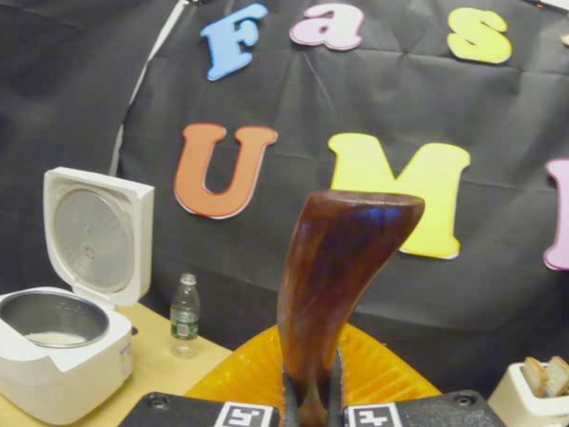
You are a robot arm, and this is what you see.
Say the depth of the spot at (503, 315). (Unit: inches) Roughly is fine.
20 inches.

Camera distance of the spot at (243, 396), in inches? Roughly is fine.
3 inches.

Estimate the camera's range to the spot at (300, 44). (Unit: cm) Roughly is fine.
81 centimeters.

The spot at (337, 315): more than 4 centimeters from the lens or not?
Yes.

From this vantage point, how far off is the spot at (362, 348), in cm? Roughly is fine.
11 centimeters.

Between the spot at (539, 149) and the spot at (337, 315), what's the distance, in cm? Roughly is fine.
78 centimeters.

